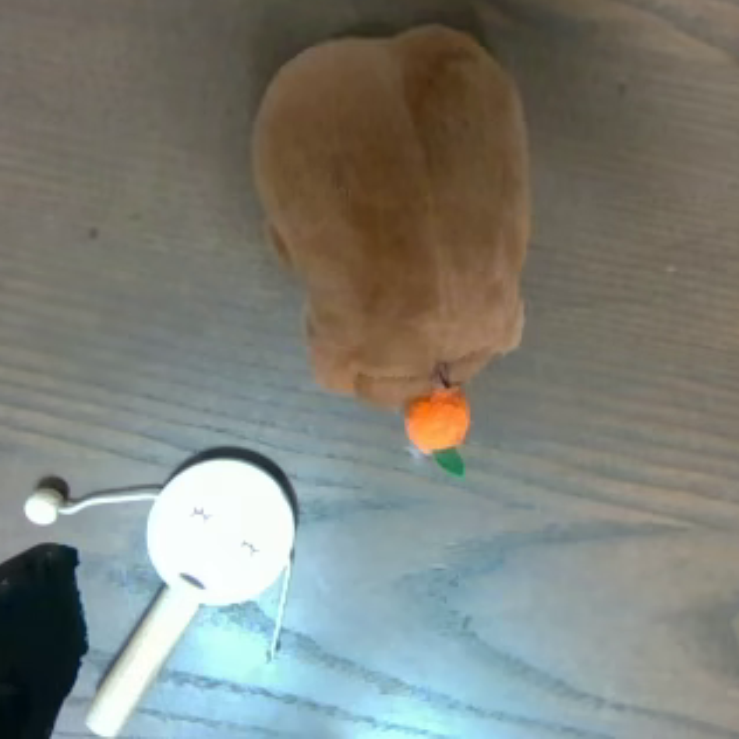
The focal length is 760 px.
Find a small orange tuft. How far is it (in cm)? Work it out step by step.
Location: (440, 410)
Opposite edges: (408, 426), (468, 414)
Span in pixels = √((468 - 408)² + (426 - 414)²) = 61 px
Real span ≈ 1.9 cm
Distance = focal length · real span / span in pixels = 760 · 1.9 / 61 = 23.7 cm
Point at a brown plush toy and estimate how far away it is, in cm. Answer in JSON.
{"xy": [389, 143], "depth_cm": 19.6}
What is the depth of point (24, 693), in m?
0.087
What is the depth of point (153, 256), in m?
0.272
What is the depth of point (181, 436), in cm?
27.4
